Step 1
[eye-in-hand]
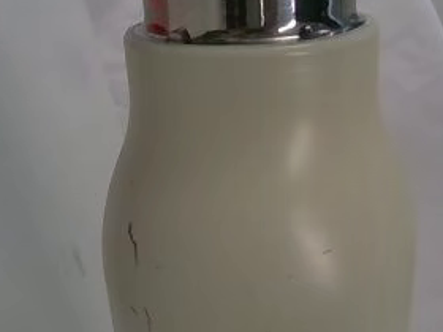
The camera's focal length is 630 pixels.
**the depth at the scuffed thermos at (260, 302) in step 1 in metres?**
0.11 metres

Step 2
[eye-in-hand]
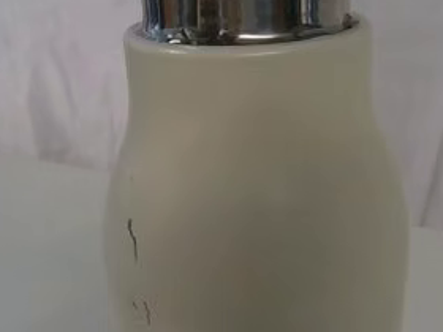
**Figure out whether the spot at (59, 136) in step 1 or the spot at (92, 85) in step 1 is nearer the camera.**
the spot at (59, 136) in step 1

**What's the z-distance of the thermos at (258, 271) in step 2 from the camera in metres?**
0.11 metres

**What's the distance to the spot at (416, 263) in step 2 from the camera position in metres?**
0.41 metres

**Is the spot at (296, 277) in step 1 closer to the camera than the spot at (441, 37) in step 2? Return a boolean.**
true

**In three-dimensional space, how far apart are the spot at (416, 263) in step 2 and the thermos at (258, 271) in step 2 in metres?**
0.33 metres

